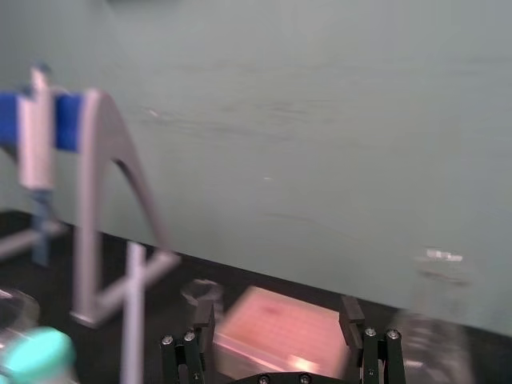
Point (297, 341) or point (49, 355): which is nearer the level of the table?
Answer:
Point (297, 341)
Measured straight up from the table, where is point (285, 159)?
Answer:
Roughly 11.1 centimeters
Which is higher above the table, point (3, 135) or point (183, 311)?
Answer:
Point (3, 135)
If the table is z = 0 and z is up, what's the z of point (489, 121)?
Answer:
Roughly 20.9 centimeters
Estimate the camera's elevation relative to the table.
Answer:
Roughly 28.8 centimeters
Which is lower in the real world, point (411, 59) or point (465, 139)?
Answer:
Point (465, 139)
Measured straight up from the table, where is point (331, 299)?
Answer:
Roughly 0.0 centimeters
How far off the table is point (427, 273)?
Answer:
Roughly 14.5 centimeters
